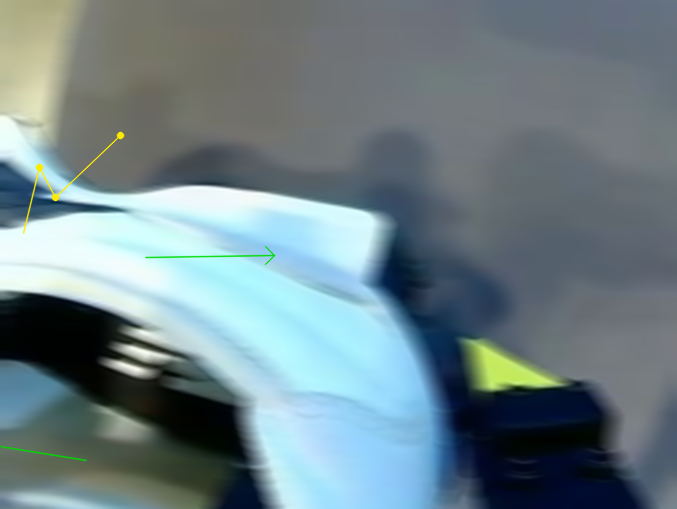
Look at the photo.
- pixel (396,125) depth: 45.3 centimeters
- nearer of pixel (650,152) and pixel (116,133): pixel (650,152)
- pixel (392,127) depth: 45.4 centimeters
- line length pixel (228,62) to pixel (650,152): 51.1 centimeters
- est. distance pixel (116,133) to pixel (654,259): 67.4 centimeters
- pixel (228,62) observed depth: 46.7 centimeters
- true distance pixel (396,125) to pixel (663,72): 34.6 centimeters
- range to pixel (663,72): 40.3 centimeters
